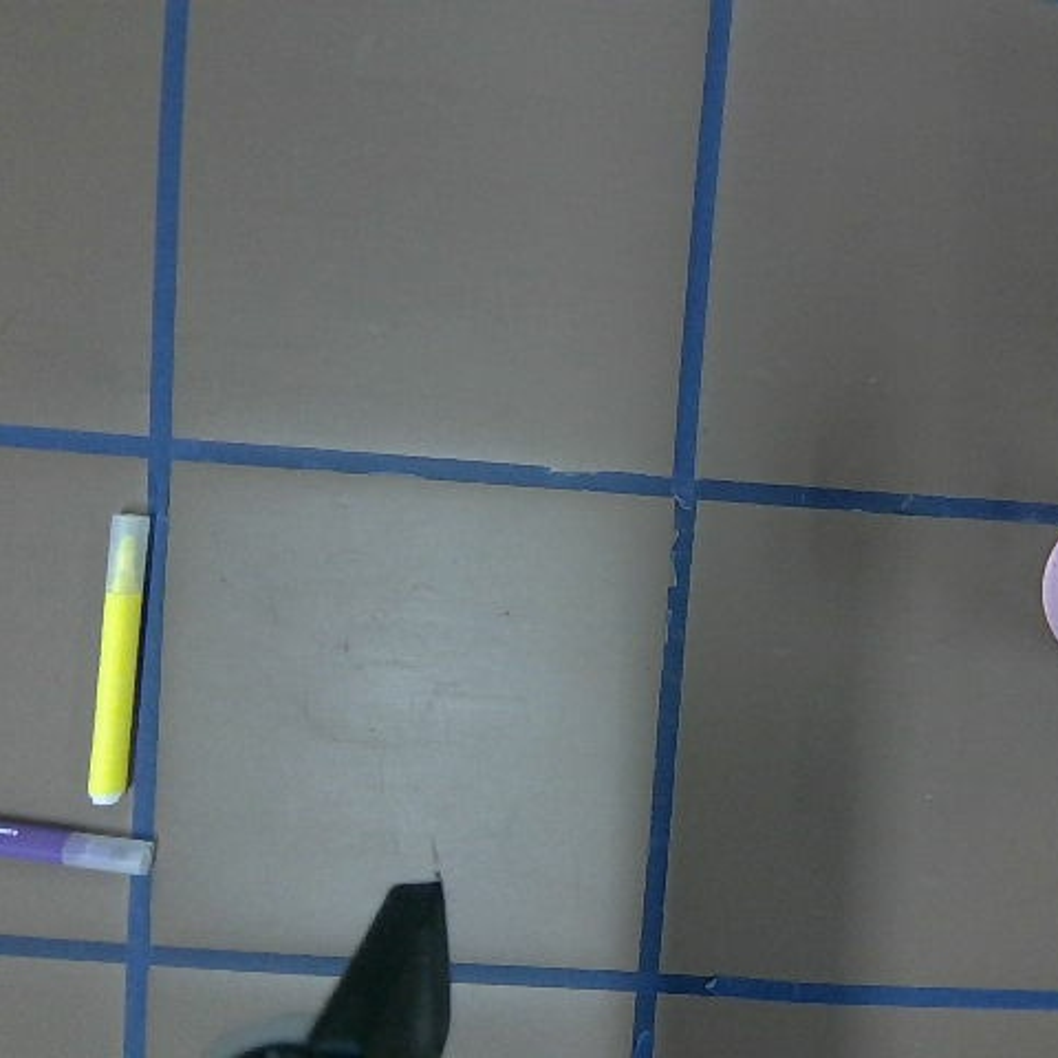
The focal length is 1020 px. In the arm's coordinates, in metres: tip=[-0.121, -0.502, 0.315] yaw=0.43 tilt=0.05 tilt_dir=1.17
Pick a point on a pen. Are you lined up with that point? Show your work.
Pen: pixel (122, 627)
Spot straight below the gripper: (676, 605)
Offset right in the image ≈ -0.252 m
Offset up in the image ≈ -0.005 m
Image right, in the arm's axes = (cos(yaw), sin(yaw)) = (cos(0.43), sin(0.43)) = (0.909, 0.417)
Image up, in the arm's axes = (-sin(yaw), cos(yaw)) = (-0.417, 0.909)
Move = offset right × image right + offset up × image up = -0.252 × (0.909, 0.417) + (-0.005) × (-0.417, 0.909) = (-0.227, -0.110) m
Goal = tip + move = (-0.121, -0.502) + (-0.227, -0.110) = (-0.348, -0.612) m
Length of the move = √((-0.227)² + (-0.110)²) = 0.252 m
Lined up (within 0.02 m)? 0.252 ≥ 0.02, so no
